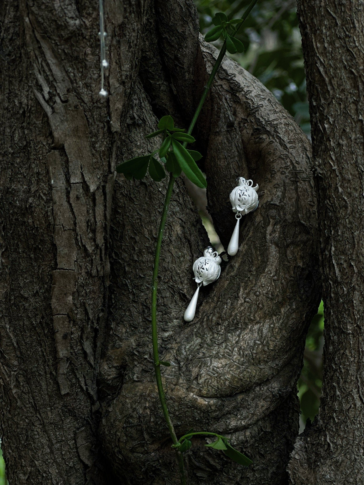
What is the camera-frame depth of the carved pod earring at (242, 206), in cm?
111.3
